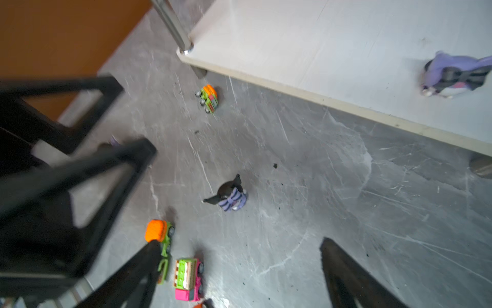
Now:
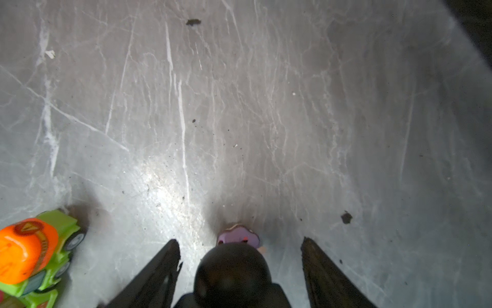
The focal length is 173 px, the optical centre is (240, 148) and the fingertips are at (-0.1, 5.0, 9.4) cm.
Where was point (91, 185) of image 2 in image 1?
[172, 206]
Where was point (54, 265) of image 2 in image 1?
[165, 242]
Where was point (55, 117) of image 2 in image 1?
[155, 187]
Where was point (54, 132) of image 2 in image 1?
[155, 193]
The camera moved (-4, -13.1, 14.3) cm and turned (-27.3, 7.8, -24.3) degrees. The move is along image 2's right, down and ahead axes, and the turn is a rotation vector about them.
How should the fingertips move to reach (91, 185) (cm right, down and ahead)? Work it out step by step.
Match in image 1: (172, 206)
Lens distortion: small, but non-square pixels can throw off triangulation
Depth by eye ≈ 12.8 cm
Right of the camera = (x − centre x) × depth / focal length = (91 − 240) × 12.8 / 173 = -11.0 cm
Down from the camera = (y − centre y) × depth / focal length = (185 − 148) × 12.8 / 173 = 2.7 cm
From the fingertips = (right, down, depth) − fingertips = (-11.0, 2.7, 12.8) − (-0.1, 5.0, 9.4) = (-10.9, -2.3, 3.4) cm
Between the fingers? no
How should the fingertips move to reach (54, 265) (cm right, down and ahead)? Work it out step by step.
Match in image 1: (165, 242)
Lens distortion: small
Corrected for the turn = (165, 242) rotated by (27.3, -7.8, 24.3) degrees = (128, 115)
Disparity in y = 115 − 265 = -150 px
Pixels from centre = 115 − 148 = -33 px
Depth = (focal length × move down − pixels from centre × move ahead) / disparity = (173 × (-13.1) − (-33) × 14.3) / (-150) = (-2266.3 − (-471.9)) / (-150) = -1794.4 / (-150) = 12.0 cm
Right of the camera ≈ -12.9 cm
Down from the camera ≈ 7.6 cm
From the fingertips = (right, down, depth) − fingertips = (-12.9, 7.6, 12.0) − (-0.1, 5.0, 9.4) = (-12.8, 2.6, 2.6) cm
Between the fingers? no
